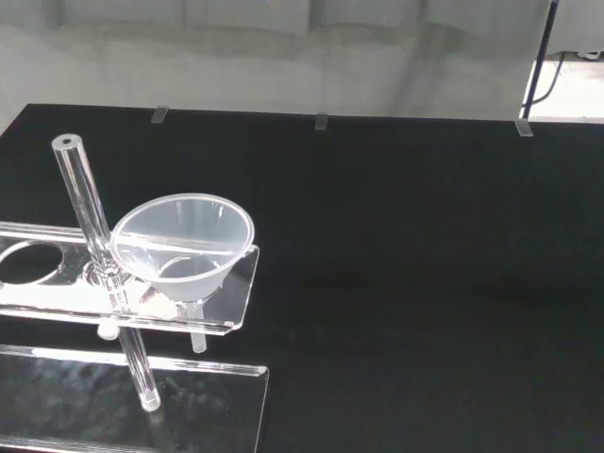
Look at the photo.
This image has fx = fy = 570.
Input: Where along the depth axis is the funnel at column 185, row 244, counting from the camera? Tell me briefly.
Output: 40.9 cm.
Input: The spot at column 413, row 368 and the spot at column 333, row 141: which one is nearer to the camera? Tell me briefly.
Output: Going with the spot at column 413, row 368.
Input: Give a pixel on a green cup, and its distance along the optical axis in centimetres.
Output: This photo doesn't show any green cup.
Input: How far off is the spot at column 123, row 301 from whoever took this picture? Answer in a sentence.
Output: It's 38.2 cm away.
